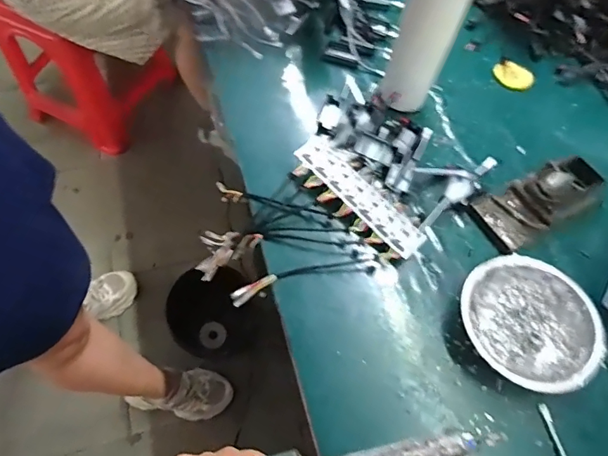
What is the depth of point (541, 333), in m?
0.449
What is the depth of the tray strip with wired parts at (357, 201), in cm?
54.7
